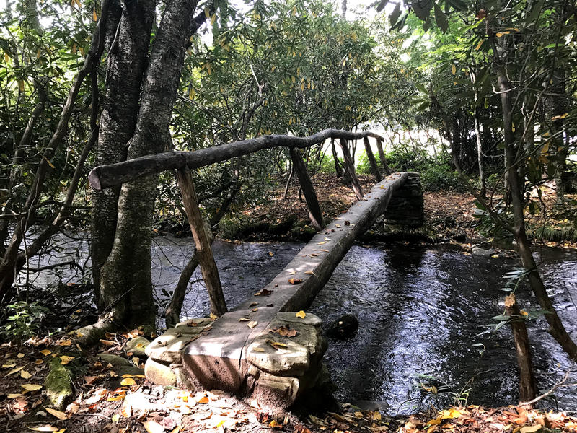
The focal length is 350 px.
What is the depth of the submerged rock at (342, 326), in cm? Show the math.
Edge pixels: (326, 335), (357, 319)
True span ≈ 40.5 cm
Apparent span = sqrt((357 - 326)^2 + (335 - 319)^2) = 35 px
Depth = focal length * true span / apparent span = 350 * 40.5 / 35 = 405.0 cm
